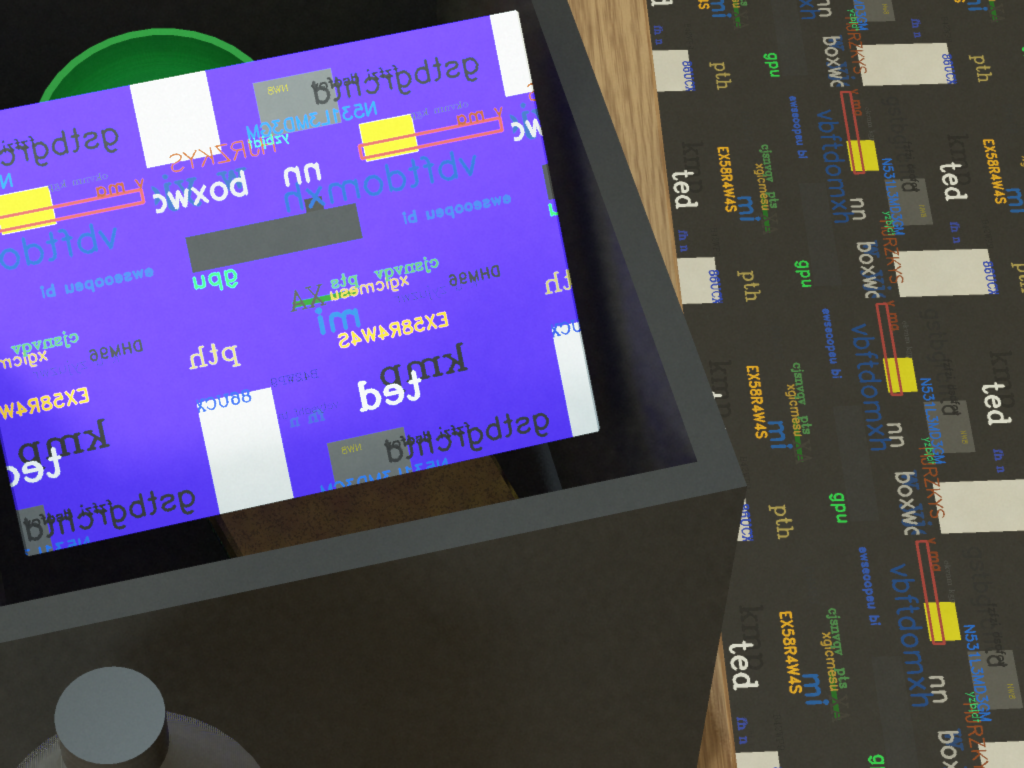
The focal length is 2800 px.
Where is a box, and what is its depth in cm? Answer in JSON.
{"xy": [280, 282], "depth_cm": 97.4}
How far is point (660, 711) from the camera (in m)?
1.038
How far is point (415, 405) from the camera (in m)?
0.985
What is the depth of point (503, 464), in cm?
118.2
